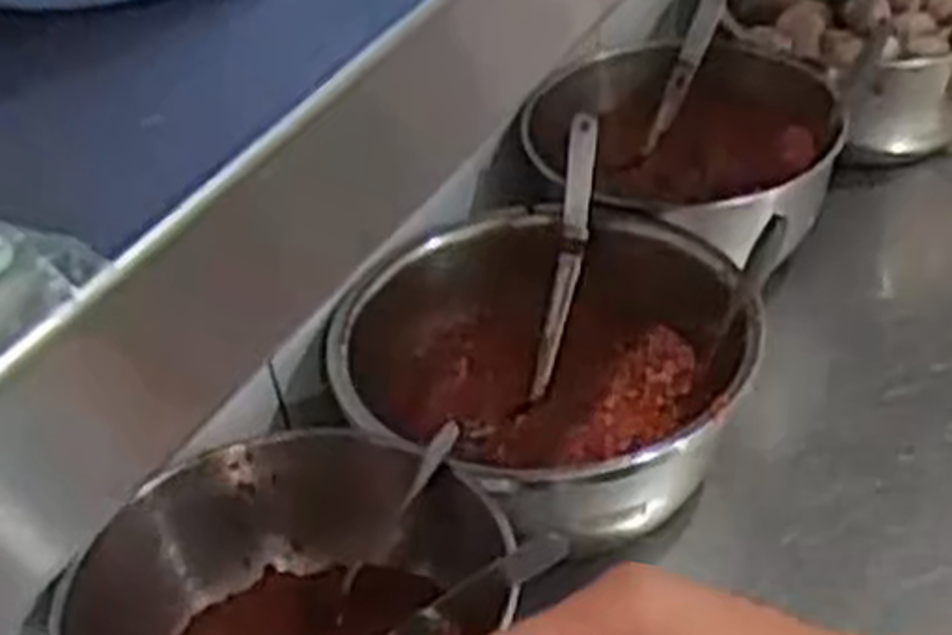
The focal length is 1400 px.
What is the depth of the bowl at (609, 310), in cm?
81.3
